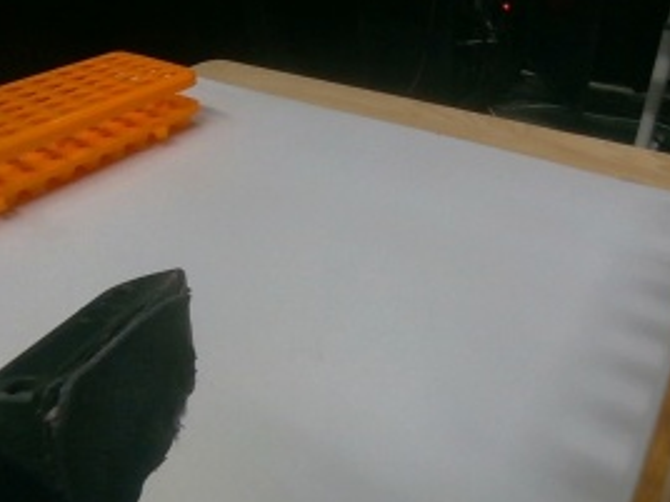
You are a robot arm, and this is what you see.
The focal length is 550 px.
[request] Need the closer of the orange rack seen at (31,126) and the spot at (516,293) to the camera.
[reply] The spot at (516,293)
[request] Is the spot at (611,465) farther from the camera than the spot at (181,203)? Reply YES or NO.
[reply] NO
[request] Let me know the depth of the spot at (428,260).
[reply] 31.7 cm
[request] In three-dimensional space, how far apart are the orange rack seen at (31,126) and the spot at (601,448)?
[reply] 42.4 cm
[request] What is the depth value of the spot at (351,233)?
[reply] 34.7 cm
